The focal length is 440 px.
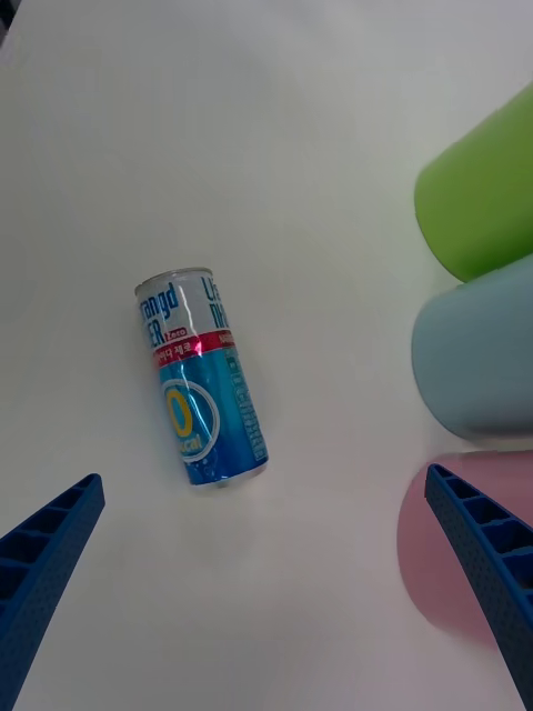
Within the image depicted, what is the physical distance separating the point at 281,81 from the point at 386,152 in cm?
12.7

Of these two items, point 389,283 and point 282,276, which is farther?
point 389,283

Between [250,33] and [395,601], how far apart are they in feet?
1.662

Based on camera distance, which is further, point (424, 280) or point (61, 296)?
point (424, 280)

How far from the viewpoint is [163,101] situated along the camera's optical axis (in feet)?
1.114

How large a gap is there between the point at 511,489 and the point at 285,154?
0.320m

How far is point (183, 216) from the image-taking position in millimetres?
328

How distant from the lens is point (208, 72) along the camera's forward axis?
364mm

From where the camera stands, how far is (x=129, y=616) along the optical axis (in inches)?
10.27

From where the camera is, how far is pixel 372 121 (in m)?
0.443

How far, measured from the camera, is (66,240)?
11.30 inches

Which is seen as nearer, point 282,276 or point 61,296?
point 61,296

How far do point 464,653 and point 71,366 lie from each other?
39.4 centimetres

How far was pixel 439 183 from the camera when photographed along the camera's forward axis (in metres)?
0.423

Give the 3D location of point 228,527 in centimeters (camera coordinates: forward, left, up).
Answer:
(29.8, 2.3, -11.5)

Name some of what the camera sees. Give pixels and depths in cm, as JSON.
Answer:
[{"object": "can", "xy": [201, 377], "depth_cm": 25.9}]

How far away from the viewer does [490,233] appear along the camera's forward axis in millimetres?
393

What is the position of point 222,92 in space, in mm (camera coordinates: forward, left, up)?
(367, 33, 226)
